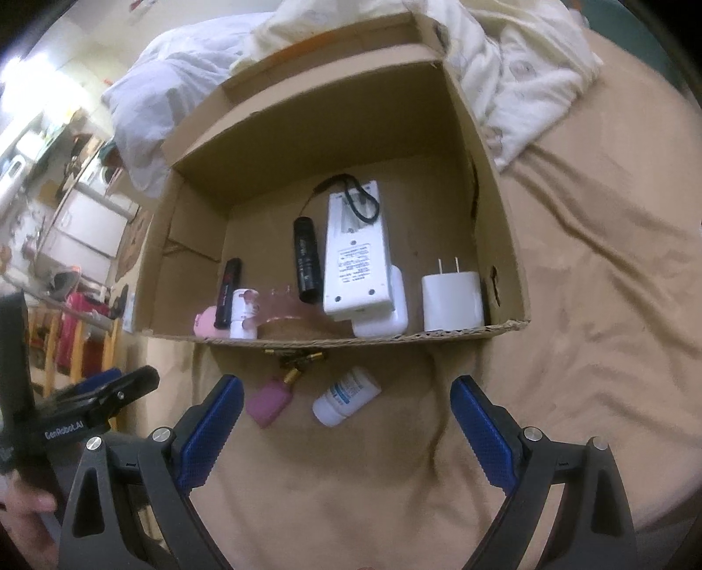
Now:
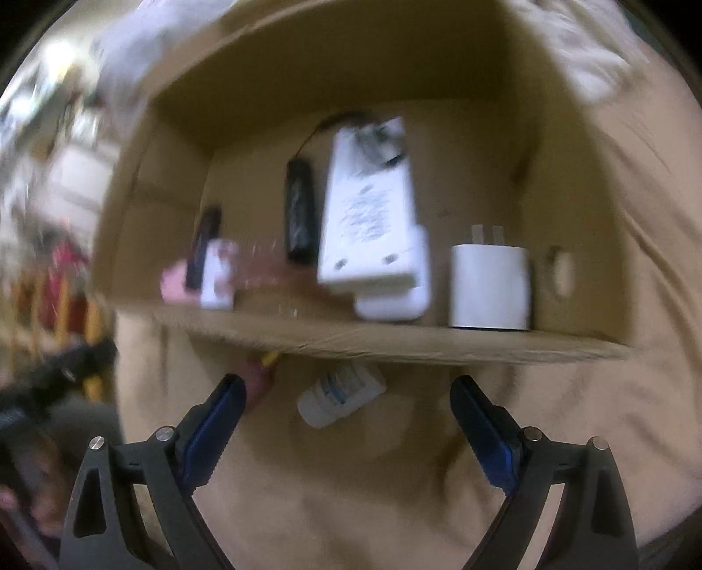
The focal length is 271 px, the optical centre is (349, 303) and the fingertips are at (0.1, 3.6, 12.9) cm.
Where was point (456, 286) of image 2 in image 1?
[426, 307]
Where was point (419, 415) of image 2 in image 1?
[409, 408]
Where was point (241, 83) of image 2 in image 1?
[250, 156]
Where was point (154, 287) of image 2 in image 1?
[188, 326]
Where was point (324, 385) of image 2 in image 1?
[332, 391]
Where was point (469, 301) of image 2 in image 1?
[435, 317]
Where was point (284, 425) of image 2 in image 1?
[302, 428]
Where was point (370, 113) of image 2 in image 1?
[356, 177]
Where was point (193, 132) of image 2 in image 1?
[211, 195]
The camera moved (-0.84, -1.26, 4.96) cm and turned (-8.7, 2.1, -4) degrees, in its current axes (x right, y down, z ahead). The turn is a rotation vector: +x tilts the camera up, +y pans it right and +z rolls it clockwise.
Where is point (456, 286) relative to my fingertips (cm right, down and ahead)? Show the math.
In image 1: (426, 307)
Lens distortion: too large to triangulate
Depth by eye ≈ 12.5 cm
Right of the camera ≈ 5.3 cm
Down from the camera ≈ -0.8 cm
Offset = (right, down, depth) − fingertips = (5.3, -0.8, 12.5) − (0.1, 3.6, 12.9) = (5.2, -4.4, -0.4) cm
Would the fingertips close on that exact spot? no
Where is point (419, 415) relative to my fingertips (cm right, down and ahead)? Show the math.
In image 1: (409, 408)
Lens distortion: small
Corrected for the turn = (409, 408) rotated by (8.7, -2.1, 4) degrees = (390, 366)
Disparity in y = 366 − 415 = -49 px
Pixels from centre = 366 − 303 = 63 px
Depth = (focal length × move down − pixels from centre × move ahead) / disparity = (271 × (-1.26) − 63 × 4.96) / (-49) = (-341.46 − 312.48) / (-49) = -653.94 / (-49) = 13.3 cm
Right of the camera ≈ 3.7 cm
Down from the camera ≈ 6.0 cm
Offset = (right, down, depth) − fingertips = (3.7, 6.0, 13.3) − (0.1, 3.6, 12.9) = (3.6, 2.4, 0.4) cm
Would the fingertips close on that exact spot? no
